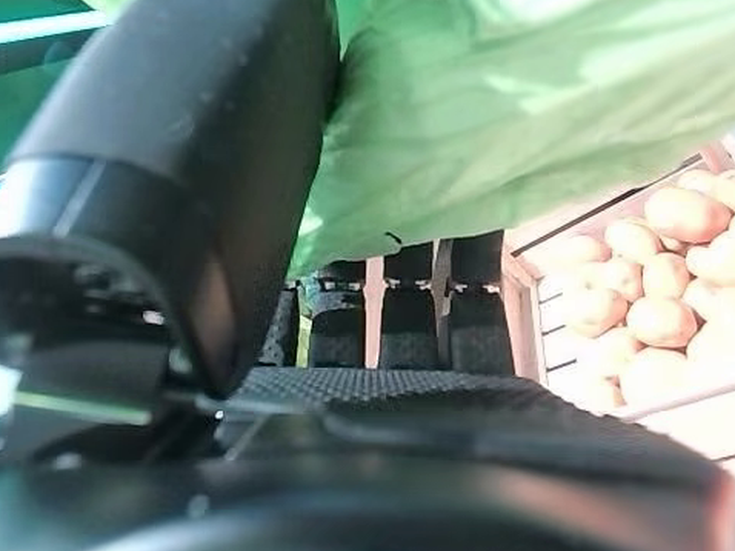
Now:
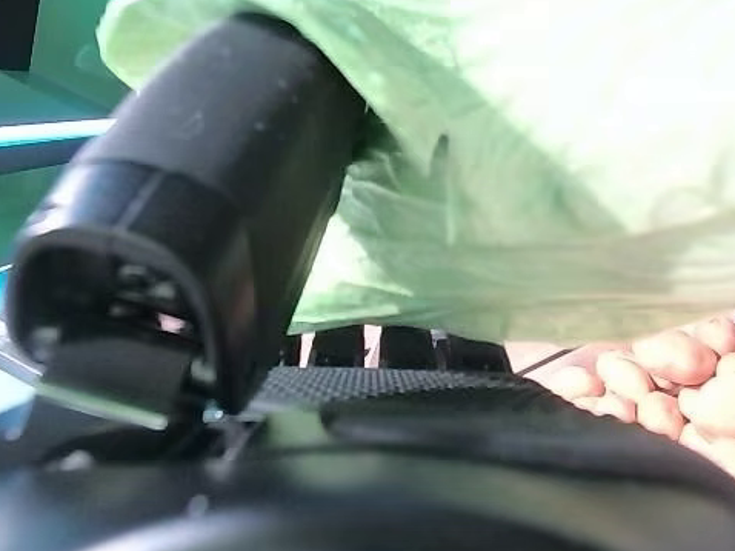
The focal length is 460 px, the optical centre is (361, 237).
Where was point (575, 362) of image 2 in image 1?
[585, 232]
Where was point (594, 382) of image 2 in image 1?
[601, 249]
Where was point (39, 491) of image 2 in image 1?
on the gripper
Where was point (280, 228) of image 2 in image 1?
on the gripper
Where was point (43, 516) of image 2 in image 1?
on the gripper
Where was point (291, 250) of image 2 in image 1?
on the gripper
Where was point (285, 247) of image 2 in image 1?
on the gripper
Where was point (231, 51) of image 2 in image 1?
moved
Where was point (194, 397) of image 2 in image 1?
on the gripper
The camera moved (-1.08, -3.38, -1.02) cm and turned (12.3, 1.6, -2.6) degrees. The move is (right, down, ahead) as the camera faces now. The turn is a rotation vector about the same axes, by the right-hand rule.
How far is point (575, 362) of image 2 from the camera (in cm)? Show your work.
In image 1: (585, 232)
Lens distortion: small
With the camera's turn undone = (585, 232) rotated by (-12.3, -1.6, 2.6) degrees = (572, 342)
Shift in y = 342 - 362 = -20 px
Pixels from centre = 342 - 237 = 105 px
Depth = (focal length × move down - pixels from centre × move ahead) / shift = (460 × (-3.38) - 105 × (-1.02)) / (-20) = (-1554.8 - (-107.1)) / (-20) = -1447.7 / (-20) = 72.4 cm
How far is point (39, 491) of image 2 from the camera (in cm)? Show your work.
In image 1: it moves with the camera, so can't triangulate
Depth by eye ≈ 4.5 cm
